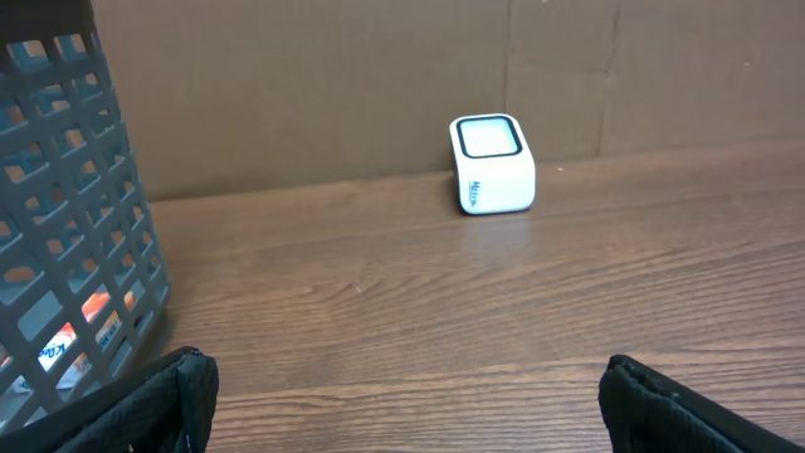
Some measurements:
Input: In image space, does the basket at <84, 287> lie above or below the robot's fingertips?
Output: above
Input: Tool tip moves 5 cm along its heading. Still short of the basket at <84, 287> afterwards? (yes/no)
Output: yes
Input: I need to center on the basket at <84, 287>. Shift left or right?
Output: left
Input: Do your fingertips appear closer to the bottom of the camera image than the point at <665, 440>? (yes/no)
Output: no
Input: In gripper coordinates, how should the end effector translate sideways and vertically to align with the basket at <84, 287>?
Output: left: 19.0 cm, then down: 6.5 cm
